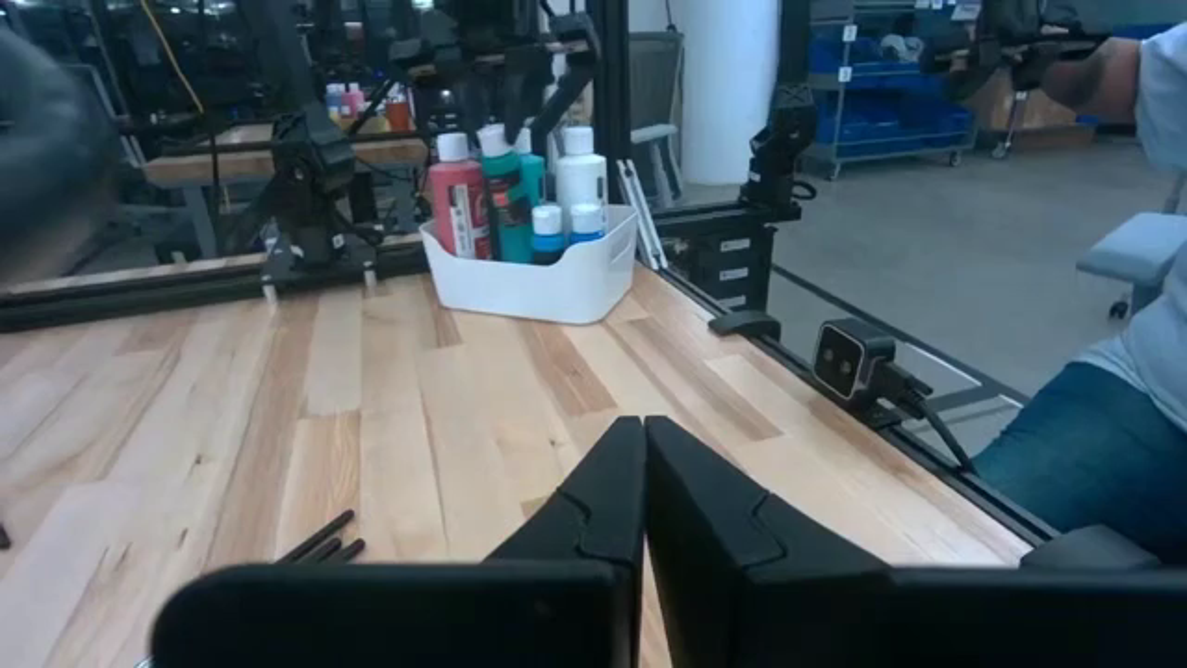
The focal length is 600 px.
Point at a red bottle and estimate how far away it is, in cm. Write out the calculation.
Pixel: (455, 175)
Opposite edges: (451, 133), (464, 257)
Size in pixels = √((464 − 451)² + (257 − 133)²) = 125 px
Physical size ≈ 11.4 cm
Distance = focal length × physical size / size in pixels = 600 × 11.4 / 125 = 54.7 cm
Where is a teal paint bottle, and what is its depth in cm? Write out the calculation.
Pixel: (501, 158)
Opposite edges: (498, 126), (517, 261)
Size in pixels = √((517 − 498)² + (261 − 126)²) = 136 px
Physical size ≈ 12.5 cm
Distance = focal length × physical size / size in pixels = 600 × 12.5 / 136 = 55.1 cm
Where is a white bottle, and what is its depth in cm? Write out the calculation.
Pixel: (583, 166)
Opposite edges: (557, 179), (605, 179)
Size in pixels = 605 − 557 = 48 px
Physical size ≈ 4.5 cm
Distance = focal length × physical size / size in pixels = 600 × 4.5 / 48 = 56.2 cm
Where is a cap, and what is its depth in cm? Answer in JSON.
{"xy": [546, 214], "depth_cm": 54.7}
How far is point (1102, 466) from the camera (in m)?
0.70
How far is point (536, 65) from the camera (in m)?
0.52
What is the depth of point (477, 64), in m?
0.53
